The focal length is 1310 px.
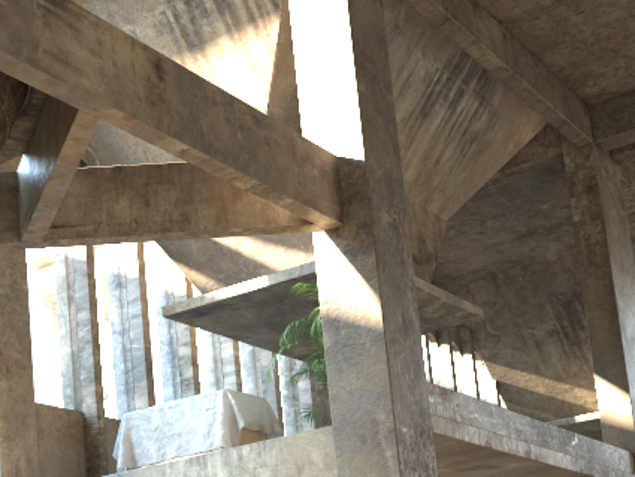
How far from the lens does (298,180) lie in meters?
11.3

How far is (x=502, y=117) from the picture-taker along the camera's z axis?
18.1 m

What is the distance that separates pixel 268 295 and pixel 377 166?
3.41 m

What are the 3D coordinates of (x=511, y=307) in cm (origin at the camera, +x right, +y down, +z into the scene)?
(353, 127, 2416)

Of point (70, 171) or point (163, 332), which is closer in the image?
point (70, 171)

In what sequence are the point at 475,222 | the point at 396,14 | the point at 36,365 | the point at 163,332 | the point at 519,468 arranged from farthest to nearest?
the point at 36,365 > the point at 163,332 > the point at 475,222 > the point at 396,14 > the point at 519,468

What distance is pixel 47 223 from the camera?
11.0m

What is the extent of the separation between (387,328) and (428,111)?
5.86 m

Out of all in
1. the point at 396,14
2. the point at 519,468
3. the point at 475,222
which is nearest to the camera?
the point at 519,468

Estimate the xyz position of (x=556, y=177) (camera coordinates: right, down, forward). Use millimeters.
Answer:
(3499, -858, 19864)

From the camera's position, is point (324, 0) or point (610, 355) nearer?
point (324, 0)

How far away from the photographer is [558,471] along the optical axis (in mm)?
14470

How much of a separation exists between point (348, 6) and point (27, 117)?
10.8 feet

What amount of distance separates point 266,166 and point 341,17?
215 cm

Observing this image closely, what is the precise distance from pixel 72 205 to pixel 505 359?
1469cm

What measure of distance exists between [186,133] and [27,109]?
1.45 meters

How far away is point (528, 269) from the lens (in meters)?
23.6

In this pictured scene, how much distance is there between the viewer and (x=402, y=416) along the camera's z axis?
11.2 meters

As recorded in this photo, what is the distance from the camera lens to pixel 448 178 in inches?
699

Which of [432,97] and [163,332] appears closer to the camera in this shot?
[432,97]

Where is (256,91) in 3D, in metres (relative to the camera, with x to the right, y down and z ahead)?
(-0.66, -1.54, 14.49)

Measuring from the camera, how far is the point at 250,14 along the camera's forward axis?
14191 mm

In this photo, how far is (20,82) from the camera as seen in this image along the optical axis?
388 inches
